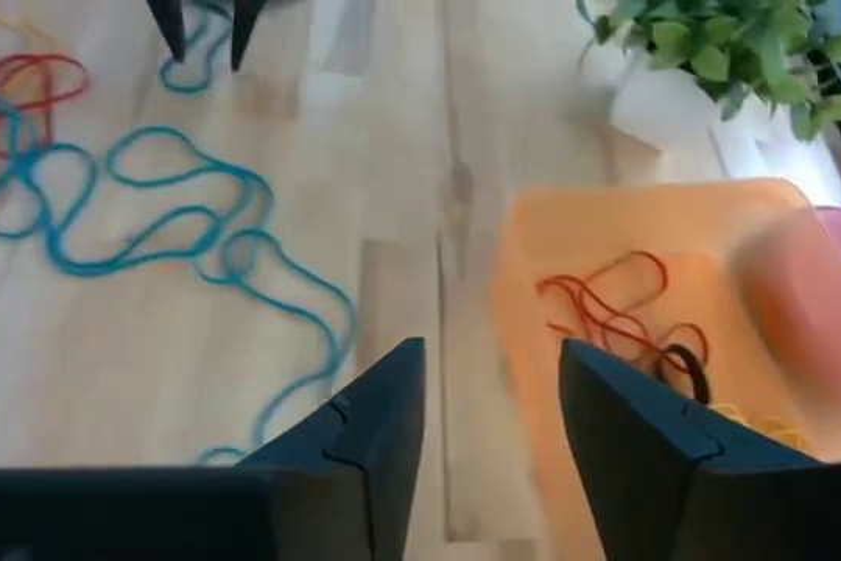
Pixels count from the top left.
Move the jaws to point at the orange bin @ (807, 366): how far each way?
198 millimeters to the right, 98 millimeters down.
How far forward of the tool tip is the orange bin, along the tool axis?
164 millimeters.
